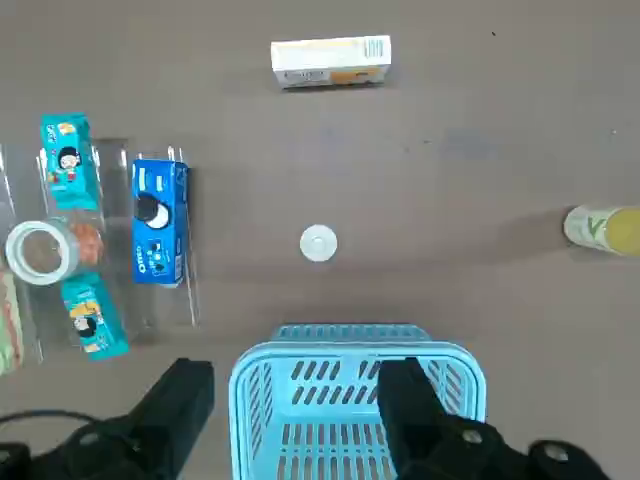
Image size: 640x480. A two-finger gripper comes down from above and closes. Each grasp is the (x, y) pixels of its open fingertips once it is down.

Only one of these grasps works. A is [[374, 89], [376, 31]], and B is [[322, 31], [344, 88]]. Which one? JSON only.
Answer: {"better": "B", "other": "off_balance"}

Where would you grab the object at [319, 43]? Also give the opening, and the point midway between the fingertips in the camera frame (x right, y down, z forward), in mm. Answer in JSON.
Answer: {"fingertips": [[327, 29], [331, 90]], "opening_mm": 80, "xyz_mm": [9, -252, 529]}

